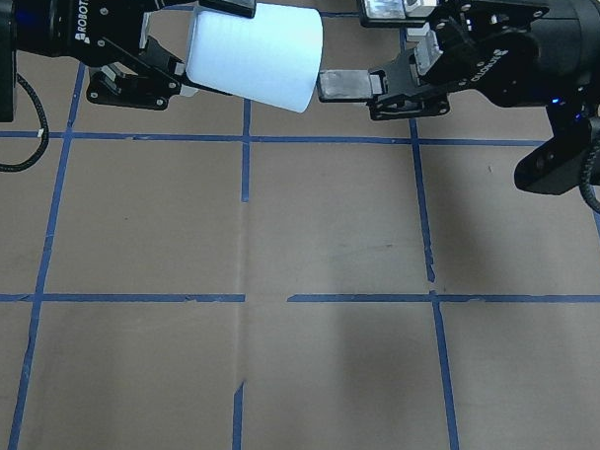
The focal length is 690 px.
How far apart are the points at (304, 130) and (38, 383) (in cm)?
47.7
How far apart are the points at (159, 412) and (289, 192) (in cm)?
32.7
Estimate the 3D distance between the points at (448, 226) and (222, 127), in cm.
34.4
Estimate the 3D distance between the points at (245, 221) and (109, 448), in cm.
31.8
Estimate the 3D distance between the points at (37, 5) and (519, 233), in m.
0.685
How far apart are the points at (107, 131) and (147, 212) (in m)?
0.144
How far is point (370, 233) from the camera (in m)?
0.905
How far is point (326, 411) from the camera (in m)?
0.793
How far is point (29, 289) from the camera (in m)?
0.844
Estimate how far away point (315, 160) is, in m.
0.953
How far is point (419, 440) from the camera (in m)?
0.776
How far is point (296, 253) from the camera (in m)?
0.886
